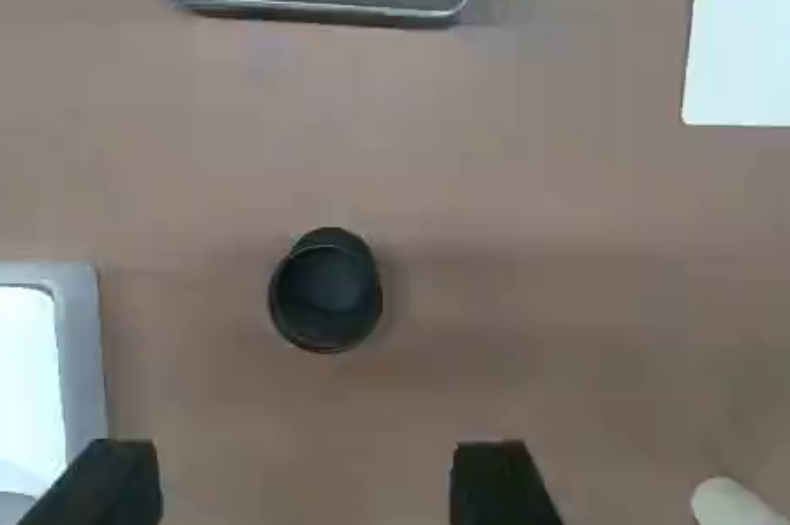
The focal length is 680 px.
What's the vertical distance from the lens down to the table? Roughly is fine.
approx. 61 cm
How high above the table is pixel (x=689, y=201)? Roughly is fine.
approx. 0 cm
